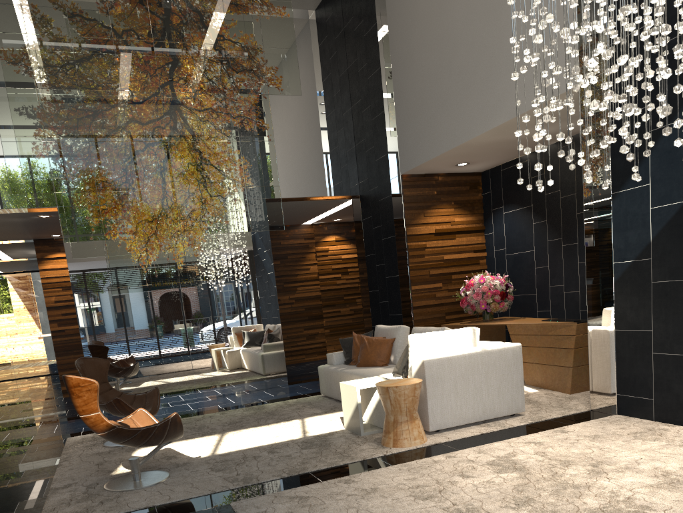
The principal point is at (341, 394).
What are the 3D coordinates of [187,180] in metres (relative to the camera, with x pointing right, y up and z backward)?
(-1.92, 2.68, -7.19)

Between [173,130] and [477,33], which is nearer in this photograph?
[477,33]

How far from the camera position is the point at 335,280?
12.1m

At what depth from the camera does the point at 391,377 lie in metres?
5.71

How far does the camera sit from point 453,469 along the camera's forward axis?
4.00 m

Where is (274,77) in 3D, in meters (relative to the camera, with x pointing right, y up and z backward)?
(-0.87, 4.10, -7.44)

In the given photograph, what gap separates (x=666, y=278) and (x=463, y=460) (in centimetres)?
210

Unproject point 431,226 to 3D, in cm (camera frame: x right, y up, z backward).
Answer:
(126, 236, -804)

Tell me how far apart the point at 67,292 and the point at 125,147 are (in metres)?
4.25

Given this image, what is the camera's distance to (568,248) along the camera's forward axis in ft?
22.8

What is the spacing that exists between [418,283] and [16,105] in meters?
5.26

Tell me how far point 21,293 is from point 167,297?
9.58 meters

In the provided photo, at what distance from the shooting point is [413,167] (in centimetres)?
744

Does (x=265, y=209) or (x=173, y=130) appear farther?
(x=265, y=209)

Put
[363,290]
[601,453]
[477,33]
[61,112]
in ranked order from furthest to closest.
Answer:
[363,290] > [61,112] > [477,33] > [601,453]

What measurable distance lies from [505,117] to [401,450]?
11.7 ft

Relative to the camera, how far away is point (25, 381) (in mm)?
14761

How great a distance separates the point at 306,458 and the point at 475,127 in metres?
4.08

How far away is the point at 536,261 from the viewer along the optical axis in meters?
7.47

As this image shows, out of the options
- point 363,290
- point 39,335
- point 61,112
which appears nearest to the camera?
point 61,112

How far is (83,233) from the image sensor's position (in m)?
6.82

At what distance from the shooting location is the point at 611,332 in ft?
16.2

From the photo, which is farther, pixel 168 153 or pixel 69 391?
pixel 168 153
